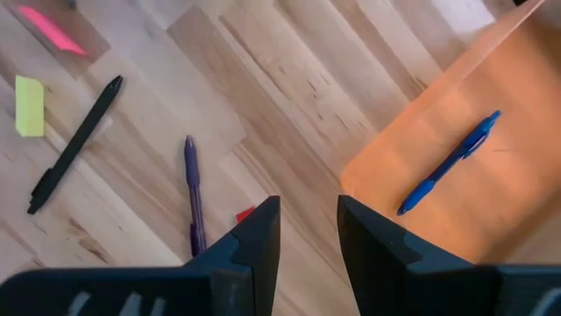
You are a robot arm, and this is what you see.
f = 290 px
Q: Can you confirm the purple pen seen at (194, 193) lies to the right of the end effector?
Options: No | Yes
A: No
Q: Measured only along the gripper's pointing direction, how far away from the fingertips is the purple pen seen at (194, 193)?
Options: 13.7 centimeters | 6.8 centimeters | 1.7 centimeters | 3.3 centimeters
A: 13.7 centimeters
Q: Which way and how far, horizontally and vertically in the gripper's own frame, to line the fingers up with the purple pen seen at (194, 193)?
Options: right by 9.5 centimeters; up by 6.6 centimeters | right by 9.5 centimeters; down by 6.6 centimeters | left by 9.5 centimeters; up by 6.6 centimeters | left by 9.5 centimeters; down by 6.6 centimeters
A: left by 9.5 centimeters; down by 6.6 centimeters
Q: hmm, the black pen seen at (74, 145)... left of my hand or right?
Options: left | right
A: left
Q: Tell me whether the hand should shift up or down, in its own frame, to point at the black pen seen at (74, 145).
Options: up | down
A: down
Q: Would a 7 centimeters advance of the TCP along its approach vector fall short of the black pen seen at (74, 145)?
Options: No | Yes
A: Yes
